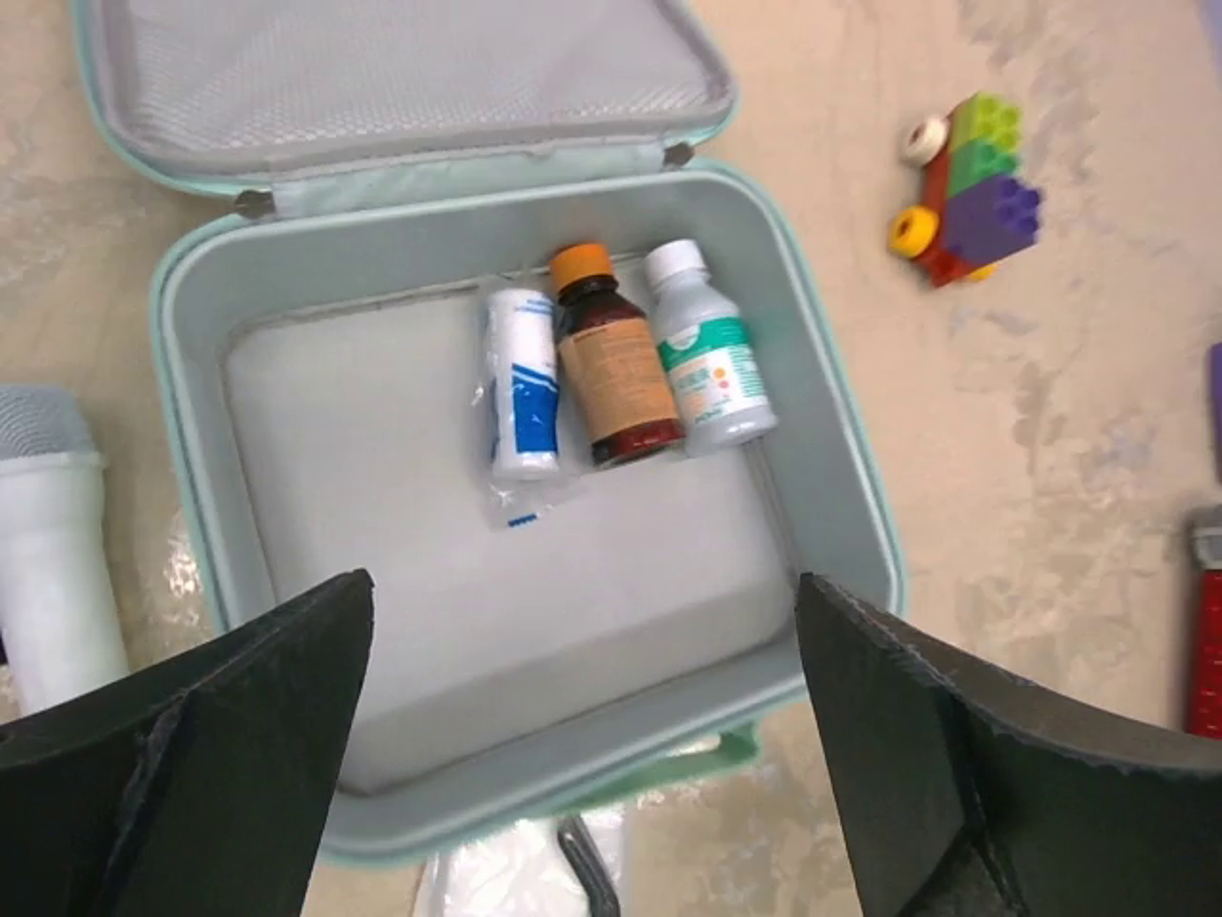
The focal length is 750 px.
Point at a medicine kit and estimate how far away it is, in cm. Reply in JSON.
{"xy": [405, 153], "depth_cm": 27.1}
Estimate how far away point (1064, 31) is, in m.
0.530
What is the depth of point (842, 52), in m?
0.460
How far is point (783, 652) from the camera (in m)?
0.341
